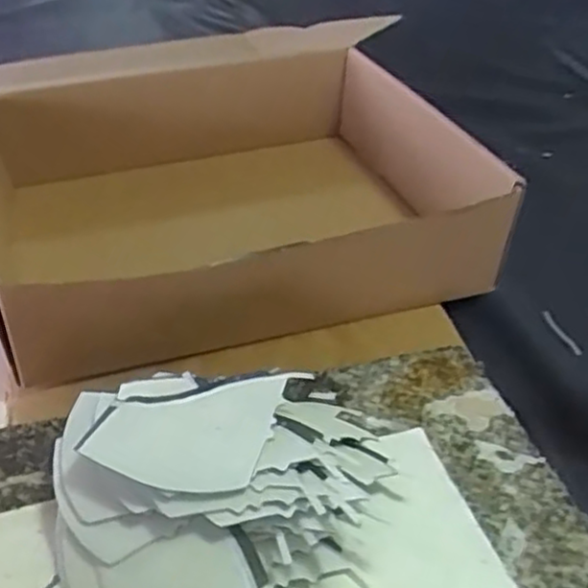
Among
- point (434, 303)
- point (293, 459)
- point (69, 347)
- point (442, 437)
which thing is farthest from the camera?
point (434, 303)

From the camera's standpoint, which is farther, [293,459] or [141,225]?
[141,225]

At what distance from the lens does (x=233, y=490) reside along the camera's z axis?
10.82 inches

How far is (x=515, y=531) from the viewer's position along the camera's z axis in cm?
32.9

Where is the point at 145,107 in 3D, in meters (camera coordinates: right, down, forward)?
(-0.134, -0.165, 0.634)

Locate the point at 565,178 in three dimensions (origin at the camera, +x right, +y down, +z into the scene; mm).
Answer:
(239, -100, 674)

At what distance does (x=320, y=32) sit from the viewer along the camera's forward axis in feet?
2.779

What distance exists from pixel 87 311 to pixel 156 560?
0.180 m

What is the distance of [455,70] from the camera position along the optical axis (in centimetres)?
85.7

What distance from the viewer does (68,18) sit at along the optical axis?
3.651 feet

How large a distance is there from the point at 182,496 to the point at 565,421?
24.8 centimetres

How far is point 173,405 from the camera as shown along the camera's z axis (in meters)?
0.309

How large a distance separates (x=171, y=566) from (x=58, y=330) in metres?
0.189

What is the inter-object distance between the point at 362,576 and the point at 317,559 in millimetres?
20

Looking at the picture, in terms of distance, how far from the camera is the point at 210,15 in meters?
1.051

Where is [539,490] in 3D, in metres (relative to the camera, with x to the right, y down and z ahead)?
(0.117, 0.095, 0.349)

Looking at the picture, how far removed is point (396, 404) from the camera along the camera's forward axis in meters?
0.391

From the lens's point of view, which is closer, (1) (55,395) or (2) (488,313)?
(1) (55,395)

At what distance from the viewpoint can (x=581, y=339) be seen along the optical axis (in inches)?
19.05

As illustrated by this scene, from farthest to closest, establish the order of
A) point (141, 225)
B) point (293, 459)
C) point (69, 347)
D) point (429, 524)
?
point (141, 225), point (69, 347), point (429, 524), point (293, 459)

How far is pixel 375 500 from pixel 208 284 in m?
0.152

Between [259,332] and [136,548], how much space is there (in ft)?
0.615

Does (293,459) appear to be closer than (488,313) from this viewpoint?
Yes
